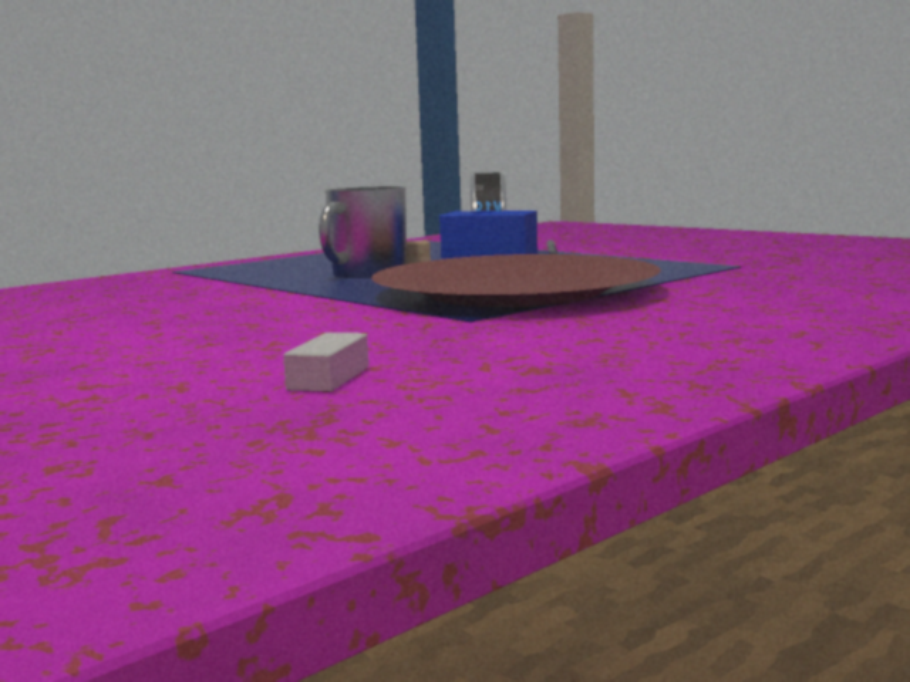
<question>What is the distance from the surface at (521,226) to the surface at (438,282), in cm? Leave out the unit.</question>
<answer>11.9</answer>
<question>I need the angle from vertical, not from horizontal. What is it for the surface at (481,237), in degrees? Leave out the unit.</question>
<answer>0</answer>
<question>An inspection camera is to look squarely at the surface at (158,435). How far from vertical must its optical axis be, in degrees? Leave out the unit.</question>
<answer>0</answer>
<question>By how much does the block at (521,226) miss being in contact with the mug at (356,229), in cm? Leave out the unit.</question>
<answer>3.0</answer>
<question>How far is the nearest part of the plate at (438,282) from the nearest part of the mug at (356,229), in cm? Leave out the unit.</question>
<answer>4.6</answer>
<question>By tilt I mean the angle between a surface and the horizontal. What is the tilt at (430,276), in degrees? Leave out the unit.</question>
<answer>17</answer>
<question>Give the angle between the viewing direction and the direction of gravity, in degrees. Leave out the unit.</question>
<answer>78</answer>
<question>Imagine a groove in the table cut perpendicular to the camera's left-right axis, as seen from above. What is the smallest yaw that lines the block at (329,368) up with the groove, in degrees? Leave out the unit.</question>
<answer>16</answer>
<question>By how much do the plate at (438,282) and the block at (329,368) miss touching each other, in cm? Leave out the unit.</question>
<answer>14.3</answer>
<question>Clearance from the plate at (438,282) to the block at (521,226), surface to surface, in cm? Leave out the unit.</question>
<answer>0.8</answer>
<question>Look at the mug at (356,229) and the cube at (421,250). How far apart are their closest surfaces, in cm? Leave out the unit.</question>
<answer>0.6</answer>
